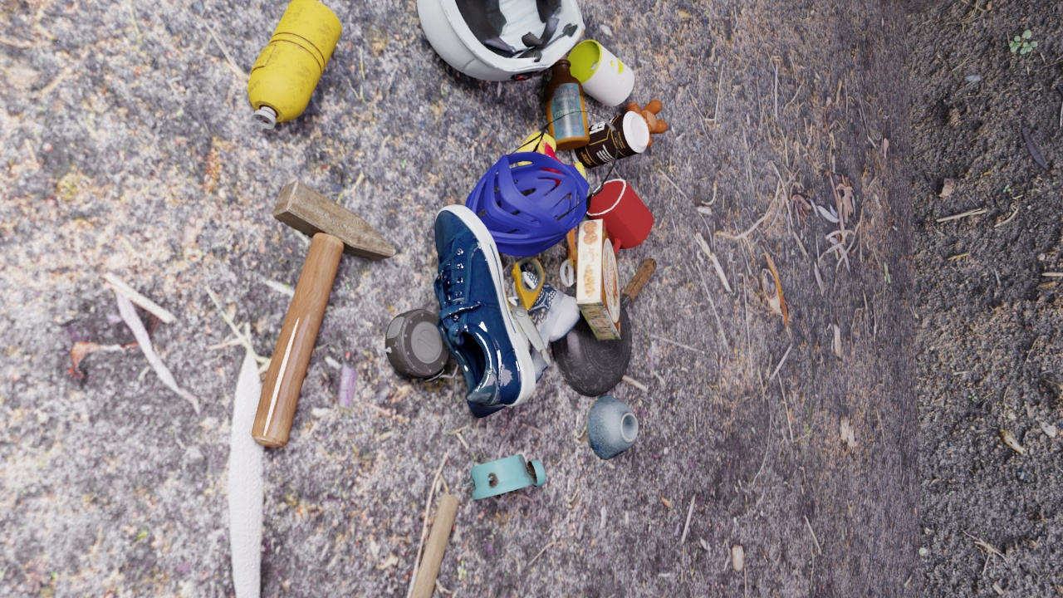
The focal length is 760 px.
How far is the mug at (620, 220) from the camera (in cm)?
135.8
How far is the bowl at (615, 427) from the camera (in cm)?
129.7
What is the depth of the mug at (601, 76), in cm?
137.6
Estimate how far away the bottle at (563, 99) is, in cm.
129.8
